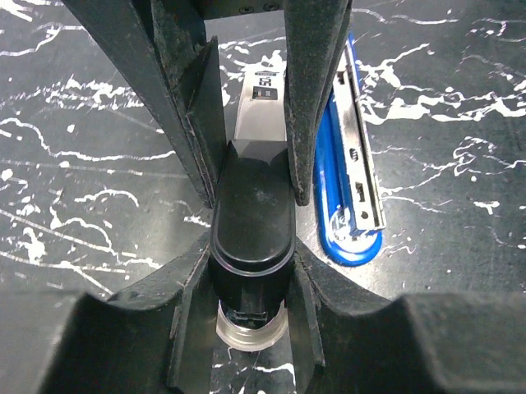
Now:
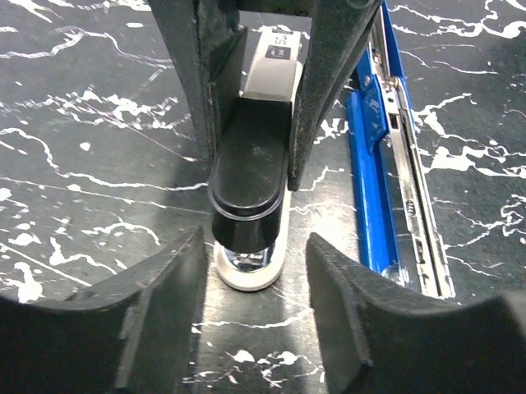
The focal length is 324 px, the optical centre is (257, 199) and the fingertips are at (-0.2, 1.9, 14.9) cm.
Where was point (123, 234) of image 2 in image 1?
[108, 199]
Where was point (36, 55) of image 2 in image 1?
[22, 52]
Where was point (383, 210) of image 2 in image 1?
[334, 160]
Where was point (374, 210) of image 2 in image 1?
[327, 161]
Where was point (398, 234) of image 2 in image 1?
[343, 179]
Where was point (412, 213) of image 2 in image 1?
[355, 159]
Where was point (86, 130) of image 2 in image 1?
[71, 114]
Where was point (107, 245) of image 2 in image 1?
[95, 210]
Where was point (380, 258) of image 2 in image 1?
[331, 203]
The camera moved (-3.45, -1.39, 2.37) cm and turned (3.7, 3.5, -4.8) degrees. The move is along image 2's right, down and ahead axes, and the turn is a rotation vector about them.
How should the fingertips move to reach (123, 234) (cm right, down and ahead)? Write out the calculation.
Same point in image 1: (108, 199)
Lens distortion: small
Without the rotation = (108, 199) rotated by (-3.7, -3.5, 4.8) degrees = (83, 207)
Disparity in x = 83 - 123 = -40 px
Pixels from centre = 83 - 257 = -174 px
Depth = (focal length * move right - pixels from centre * move ahead) / disparity = (324 * (-3.45) - (-174) * 2.37) / (-40) = (-1117.8 - (-412.38)) / (-40) = -705.42 / (-40) = 17.6 cm
Right of the camera = (x - centre x) * depth / focal length = (123 - 257) * 17.6 / 324 = -7.3 cm
Down from the camera = (y - centre y) * depth / focal length = (234 - 199) * 17.6 / 324 = 1.9 cm
Offset = (right, down, depth) - fingertips = (-7.3, 1.9, 17.6) - (-0.2, 1.9, 14.9) = (-7.1, 0.0, 2.7) cm
Between the fingers? no
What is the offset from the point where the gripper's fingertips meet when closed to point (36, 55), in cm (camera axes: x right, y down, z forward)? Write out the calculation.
Same point in image 1: (22, 52)
Lens distortion: small
Without the rotation = (22, 52) rotated by (-3.7, -3.5, 4.8) degrees = (11, 50)
Disparity in x = 11 - 36 = -25 px
Pixels from centre = 11 - 257 = -246 px
Depth = (focal length * move right - pixels from centre * move ahead) / disparity = (324 * (-3.45) - (-246) * 2.37) / (-25) = (-1117.8 - (-583.02)) / (-25) = -534.78 / (-25) = 21.4 cm
Right of the camera ≈ -14.8 cm
Down from the camera ≈ -9.7 cm
Offset = (right, down, depth) - fingertips = (-14.8, -9.7, 21.4) - (-0.2, 1.9, 14.9) = (-14.6, -11.6, 6.5) cm
Between the fingers? no
